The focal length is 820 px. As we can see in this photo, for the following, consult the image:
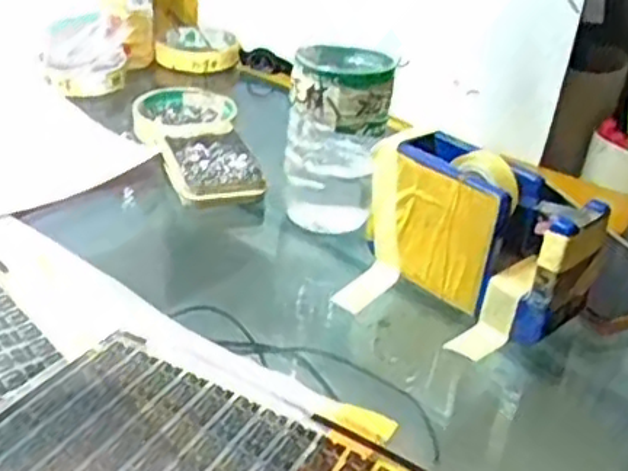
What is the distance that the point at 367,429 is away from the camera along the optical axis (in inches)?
15.26

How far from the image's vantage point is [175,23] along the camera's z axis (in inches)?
36.18

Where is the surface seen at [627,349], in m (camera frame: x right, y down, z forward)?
(0.250, 0.091, 0.662)

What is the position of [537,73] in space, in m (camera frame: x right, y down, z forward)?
(0.185, -0.134, 0.685)

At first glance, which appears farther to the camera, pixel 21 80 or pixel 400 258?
pixel 21 80

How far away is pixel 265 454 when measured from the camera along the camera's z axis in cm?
36.5

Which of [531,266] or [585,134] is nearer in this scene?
[531,266]

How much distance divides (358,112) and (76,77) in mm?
340

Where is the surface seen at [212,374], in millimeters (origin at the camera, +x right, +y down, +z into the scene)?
(-51, 70, 408)

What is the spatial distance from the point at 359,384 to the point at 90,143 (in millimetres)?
299

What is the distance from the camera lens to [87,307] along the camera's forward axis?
450 millimetres

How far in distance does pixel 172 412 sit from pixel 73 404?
0.046 m

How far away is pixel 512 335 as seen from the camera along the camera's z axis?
18.52 inches

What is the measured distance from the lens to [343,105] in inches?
19.99

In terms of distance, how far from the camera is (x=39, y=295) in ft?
1.488

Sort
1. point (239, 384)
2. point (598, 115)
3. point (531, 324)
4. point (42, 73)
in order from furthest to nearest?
point (42, 73)
point (598, 115)
point (531, 324)
point (239, 384)

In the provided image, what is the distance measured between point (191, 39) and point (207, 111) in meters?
0.205

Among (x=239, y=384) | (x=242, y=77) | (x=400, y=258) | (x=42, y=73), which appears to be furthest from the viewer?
(x=242, y=77)

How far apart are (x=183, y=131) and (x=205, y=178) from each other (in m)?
0.074

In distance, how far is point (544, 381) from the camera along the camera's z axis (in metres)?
0.723

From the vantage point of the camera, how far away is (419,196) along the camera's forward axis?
1.594ft

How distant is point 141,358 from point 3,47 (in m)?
0.454

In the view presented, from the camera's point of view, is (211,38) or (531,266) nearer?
(531,266)
